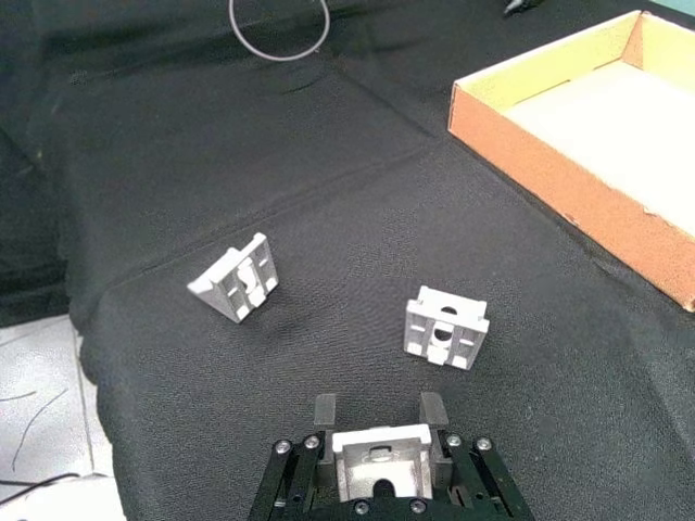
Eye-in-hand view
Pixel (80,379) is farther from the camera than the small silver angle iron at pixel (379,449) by 89.8 centimetres.
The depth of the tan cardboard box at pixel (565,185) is 25.6 centimetres.
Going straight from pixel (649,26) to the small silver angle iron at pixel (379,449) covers 41.4 centimetres.
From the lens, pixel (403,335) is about 22.3 centimetres away.
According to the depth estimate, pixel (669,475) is 17.7 centimetres from the camera.
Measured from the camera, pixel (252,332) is 23.0 centimetres away.
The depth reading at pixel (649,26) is 35.5 centimetres.
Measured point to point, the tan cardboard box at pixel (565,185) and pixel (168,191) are 26.3 centimetres apart.
